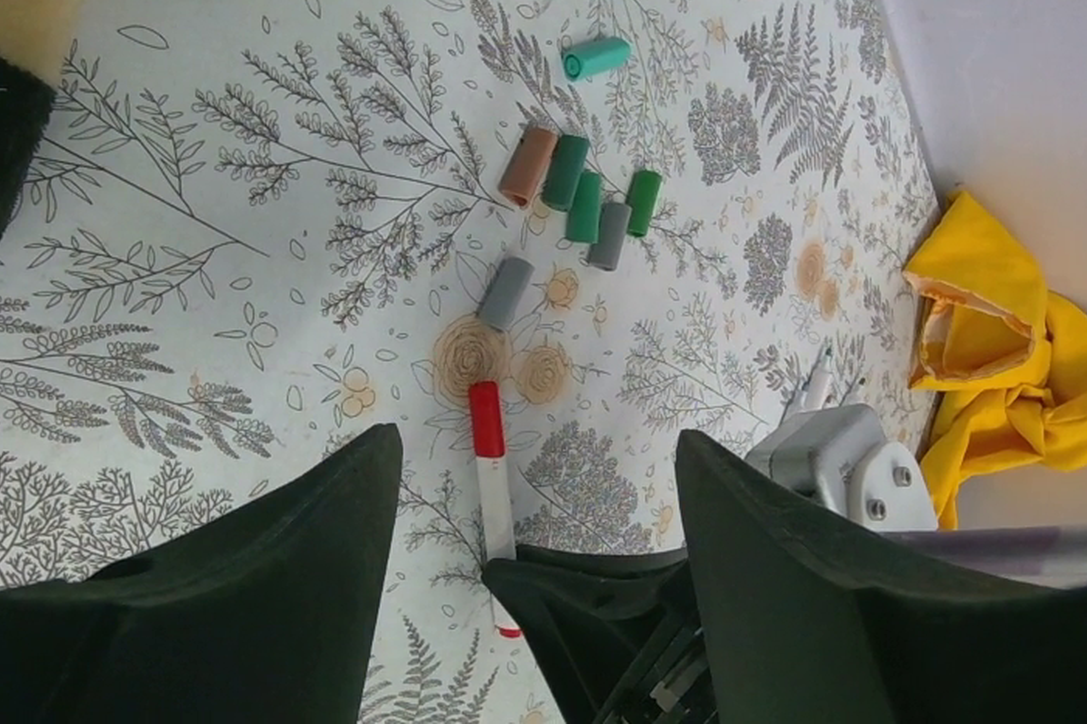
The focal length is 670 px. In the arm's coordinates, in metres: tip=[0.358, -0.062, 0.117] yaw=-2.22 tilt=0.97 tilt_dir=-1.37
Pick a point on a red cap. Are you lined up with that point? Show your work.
Red cap: at (487, 410)
Where the gripper would land if lowered straight down: (320, 364)
Offset right in the picture: about 0.066 m
Offset up in the picture: about -0.028 m
Picture right, in the arm's axes = (cos(yaw), sin(yaw)) = (cos(-2.22), sin(-2.22)) = (-0.605, -0.797)
Picture up, in the arm's axes = (-sin(yaw), cos(yaw)) = (0.797, -0.605)
Move = offset right * picture right + offset up * picture up = 0.066 * (-0.605, -0.797) + (-0.028) * (0.797, -0.605) = (-0.062, -0.036) m
New position = tip + move = (0.358, -0.062) + (-0.062, -0.036) = (0.296, -0.098) m
Length of the move = sqrt((-0.062)^2 + (-0.036)^2) = 0.072 m
Lined up (within 0.02 m)? 0.072 >= 0.02, so no
